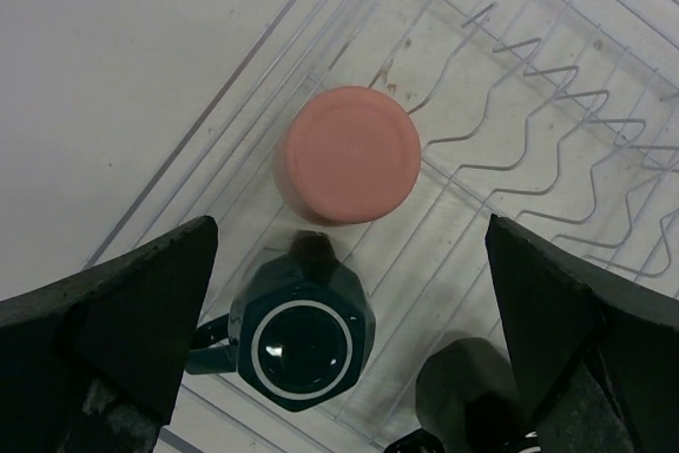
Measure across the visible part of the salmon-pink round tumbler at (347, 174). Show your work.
Actual size ≈ 6.0 cm
Opposite edges: (347, 86), (347, 224)
Apparent size = 224 - 86 = 138 px
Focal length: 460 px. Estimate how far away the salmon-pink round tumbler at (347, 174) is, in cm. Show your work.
Distance = focal length * actual size / apparent size = 460 * 6.0 / 138 = 20.0 cm
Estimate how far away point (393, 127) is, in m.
0.20
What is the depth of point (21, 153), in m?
0.33
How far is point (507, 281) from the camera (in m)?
0.13
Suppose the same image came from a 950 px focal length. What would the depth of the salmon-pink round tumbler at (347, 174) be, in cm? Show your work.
Distance = focal length * actual size / apparent size = 950 * 6.0 / 138 = 41.3 cm
